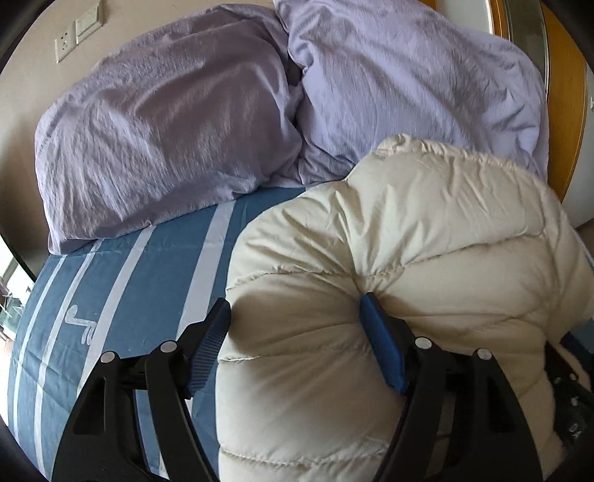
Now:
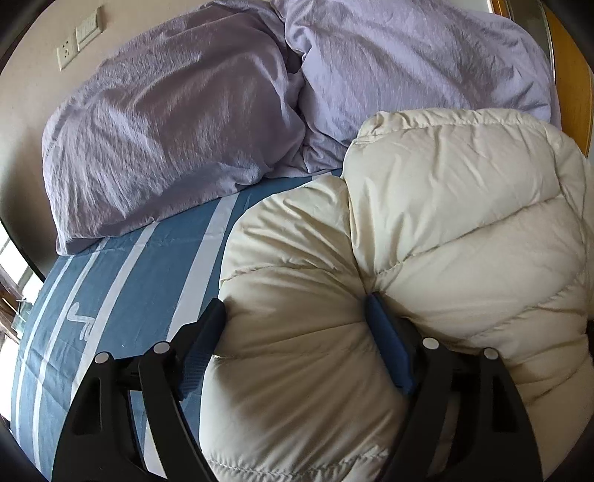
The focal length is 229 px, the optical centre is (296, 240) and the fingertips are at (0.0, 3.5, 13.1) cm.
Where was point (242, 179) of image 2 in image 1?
[239, 188]
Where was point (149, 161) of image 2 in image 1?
[149, 167]
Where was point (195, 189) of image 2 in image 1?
[193, 195]
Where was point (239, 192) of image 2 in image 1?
[235, 200]
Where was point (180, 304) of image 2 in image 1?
[186, 310]
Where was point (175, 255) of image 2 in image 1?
[176, 261]
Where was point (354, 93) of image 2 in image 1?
[351, 112]
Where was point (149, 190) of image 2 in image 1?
[147, 195]
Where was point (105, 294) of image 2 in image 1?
[106, 298]
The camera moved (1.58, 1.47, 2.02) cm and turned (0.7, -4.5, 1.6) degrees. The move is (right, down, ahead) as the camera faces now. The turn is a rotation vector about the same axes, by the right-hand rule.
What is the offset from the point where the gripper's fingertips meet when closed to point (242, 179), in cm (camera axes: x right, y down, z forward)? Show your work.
Same point in image 1: (239, 188)
Lens distortion: small
Without the rotation = (239, 188) rotated by (-0.7, 4.5, -1.6) degrees = (257, 193)
Shift in x = 257 - 242 = 15 px
Pixels from centre = 257 - 296 = -39 px
Depth = (focal length × move right - pixels from centre × move ahead) / shift = (229 × 1.58 - (-39) × 2.02) / 15 = (361.82 - (-78.78)) / 15 = 440.6 / 15 = 29.4 cm
Right of the camera ≈ -7.3 cm
Down from the camera ≈ -8.2 cm
Offset = (right, down, depth) - fingertips = (-7.3, -8.2, 29.4) - (0.0, 3.5, 13.1) = (-7.3, -11.7, 16.3) cm
Would closing now pinch that exact spot? no
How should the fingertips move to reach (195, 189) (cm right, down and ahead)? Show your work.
Same point in image 1: (193, 195)
Lens distortion: small
Without the rotation = (193, 195) rotated by (-0.7, 4.5, -1.6) degrees = (213, 202)
Shift in x = 213 - 195 = 18 px
Pixels from centre = 213 - 296 = -83 px
Depth = (focal length × move right - pixels from centre × move ahead) / shift = (229 × 1.58 - (-83) × 2.02) / 18 = (361.82 - (-167.66)) / 18 = 529.48 / 18 = 29.4 cm
Right of the camera ≈ -14.1 cm
Down from the camera ≈ -7.2 cm
Offset = (right, down, depth) - fingertips = (-14.1, -7.2, 29.4) - (0.0, 3.5, 13.1) = (-14.1, -10.7, 16.3) cm
Would closing now pinch that exact spot? no
